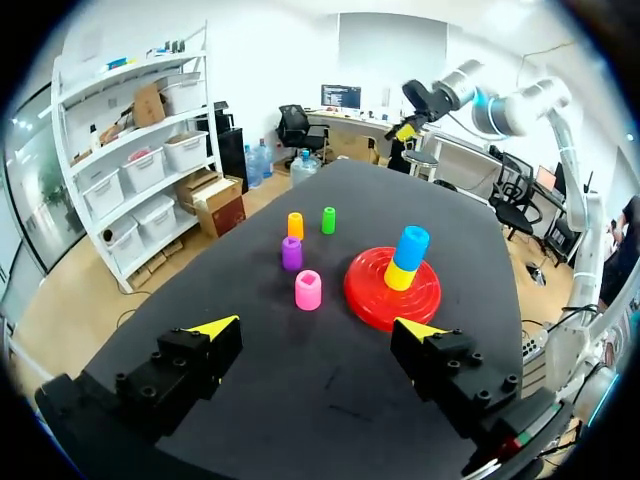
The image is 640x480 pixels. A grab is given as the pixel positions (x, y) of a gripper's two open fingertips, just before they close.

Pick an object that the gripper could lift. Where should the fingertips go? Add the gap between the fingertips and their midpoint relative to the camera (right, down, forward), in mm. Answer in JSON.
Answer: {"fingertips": [[313, 223], [342, 221]], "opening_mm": 65, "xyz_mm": [5, -47, 460]}

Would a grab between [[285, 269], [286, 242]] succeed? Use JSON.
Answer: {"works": true}

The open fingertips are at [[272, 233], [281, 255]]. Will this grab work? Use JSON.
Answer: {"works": false, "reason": "finger_hits_object"}

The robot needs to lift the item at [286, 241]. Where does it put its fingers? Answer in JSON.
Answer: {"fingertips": [[277, 256], [307, 254]]}

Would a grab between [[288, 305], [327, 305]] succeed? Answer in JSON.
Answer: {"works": false, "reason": "slips"}

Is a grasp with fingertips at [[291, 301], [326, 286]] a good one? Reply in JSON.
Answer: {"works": true}

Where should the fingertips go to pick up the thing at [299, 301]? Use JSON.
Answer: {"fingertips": [[289, 293], [326, 292]]}

